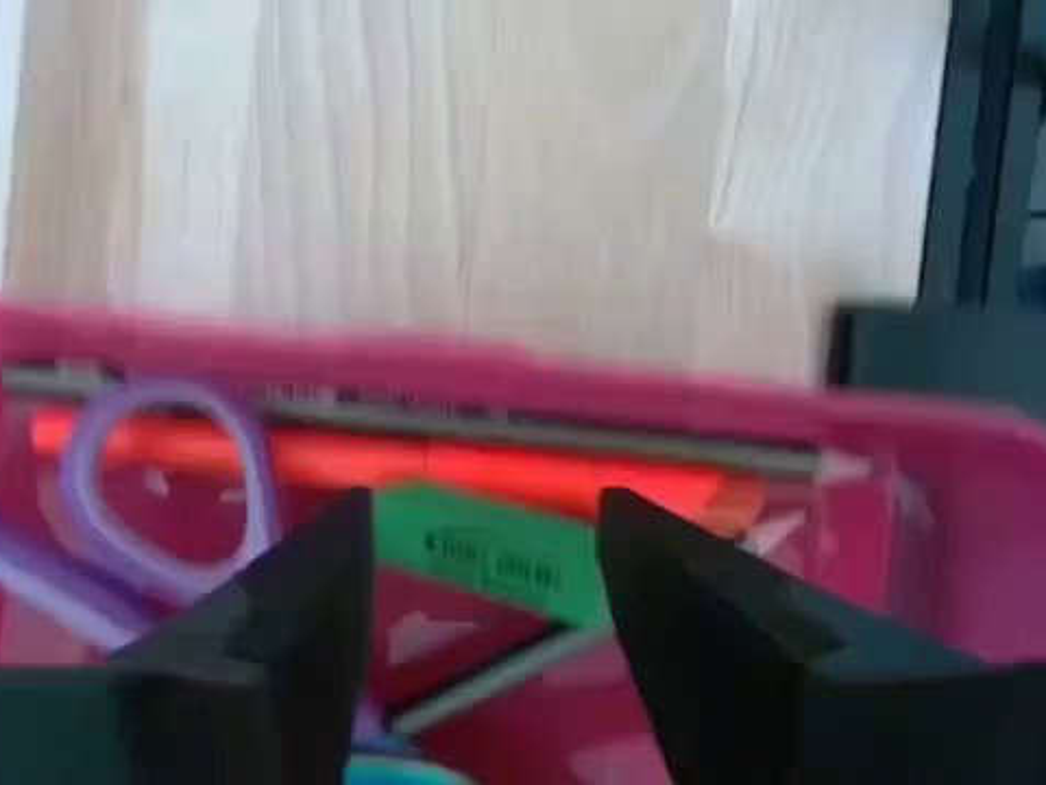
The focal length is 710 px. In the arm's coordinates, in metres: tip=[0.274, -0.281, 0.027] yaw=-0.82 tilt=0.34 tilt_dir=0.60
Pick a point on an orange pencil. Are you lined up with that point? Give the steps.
Orange pencil: pixel (443, 463)
Spot straight below the gripper: (472, 498)
Gap right in the picture ≈ -0.005 m
Gap up in the picture ≈ 0.006 m
Picture right, in the arm's axes = (cos(yaw), sin(yaw)) = (cos(-0.82), sin(-0.82)) = (0.682, -0.731)
Picture up, in the arm's axes = (-sin(yaw), cos(yaw)) = (0.731, 0.682)
Move = gap right · picture right + gap up · picture up = -0.005 · (0.682, -0.731) + 0.006 · (0.731, 0.682) = (0.001, 0.008) m
Goal = tip + move = (0.274, -0.281) + (0.001, 0.008) = (0.275, -0.273) m
Distance to move = √(0.001² + 0.008²) = 0.008 m
Lined up (within 0.02 m)? 0.008 < 0.02, so yes
